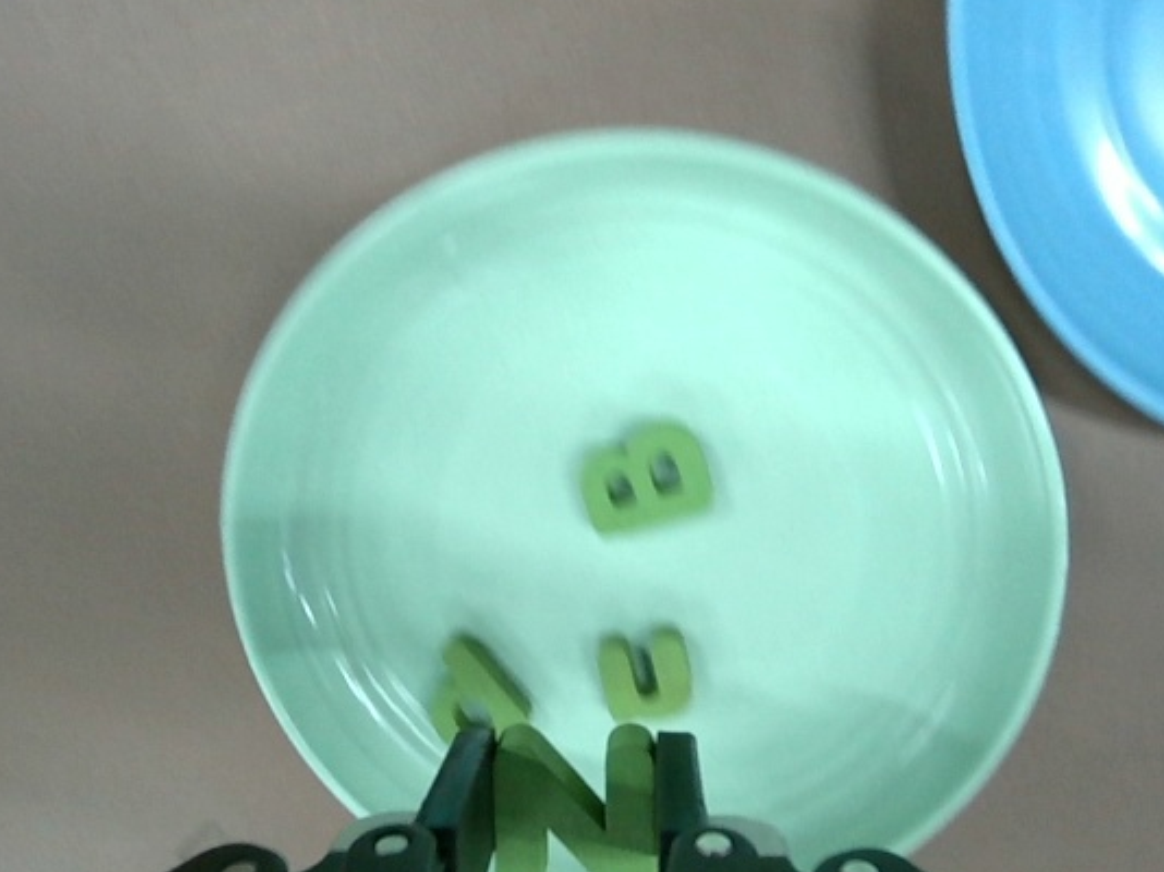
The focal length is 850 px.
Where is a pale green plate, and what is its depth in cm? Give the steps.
Location: (563, 295)
Edges: (232, 436), (1065, 541)
Size in pixels = √((1065 - 232)² + (541 - 436)²) = 840 px
Real size ≈ 19.0 cm
Depth = focal length · real size / size in pixels = 850 · 19.0 / 840 = 19.2 cm
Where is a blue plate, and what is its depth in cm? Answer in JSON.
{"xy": [1134, 94], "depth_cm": 18.1}
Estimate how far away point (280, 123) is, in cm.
20.3
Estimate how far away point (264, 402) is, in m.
0.19
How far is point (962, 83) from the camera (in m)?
0.16
